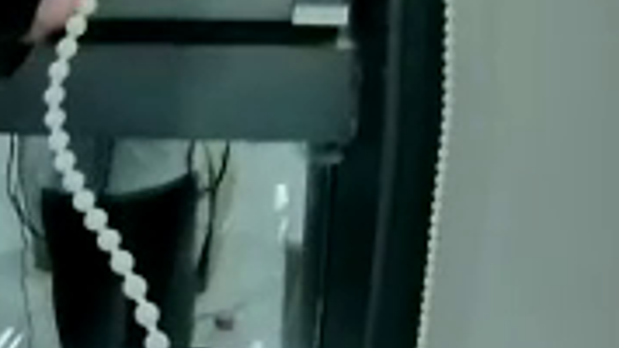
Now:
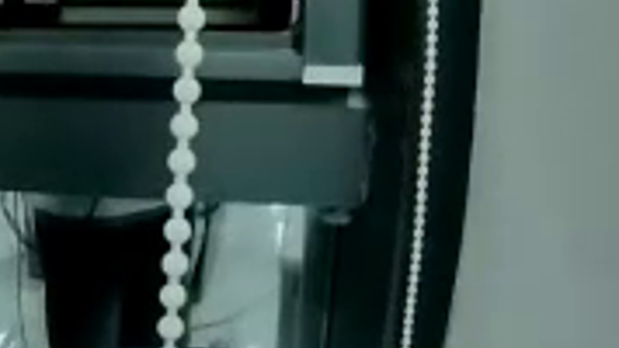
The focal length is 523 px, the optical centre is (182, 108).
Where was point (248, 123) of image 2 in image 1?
[246, 66]
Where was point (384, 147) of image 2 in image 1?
[370, 88]
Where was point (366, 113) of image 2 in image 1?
[353, 53]
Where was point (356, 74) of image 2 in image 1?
[343, 14]
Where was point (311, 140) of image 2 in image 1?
[303, 82]
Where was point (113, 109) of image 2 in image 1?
[122, 56]
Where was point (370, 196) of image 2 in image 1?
[360, 134]
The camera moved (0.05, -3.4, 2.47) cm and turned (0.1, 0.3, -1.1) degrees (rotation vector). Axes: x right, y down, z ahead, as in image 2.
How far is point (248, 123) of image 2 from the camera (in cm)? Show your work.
Match in image 1: (246, 66)
Lens distortion: small
Corrected for the turn = (246, 66) rotated by (-0.1, -0.3, 1.1) degrees = (244, 68)
Disparity in y = 68 - 123 = -55 px
Pixels from centre = 68 - 108 = -40 px
Depth = (focal length * move down - pixels from centre * move ahead) / disparity = (523 * (-3.4) - (-40) * 2.47) / (-55) = (-1778.2 - (-98.8)) / (-55) = -1679.4 / (-55) = 30.5 cm
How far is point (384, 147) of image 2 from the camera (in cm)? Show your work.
Match in image 1: (370, 88)
Lens distortion: too large to triangulate
Depth ~ 28.0 cm
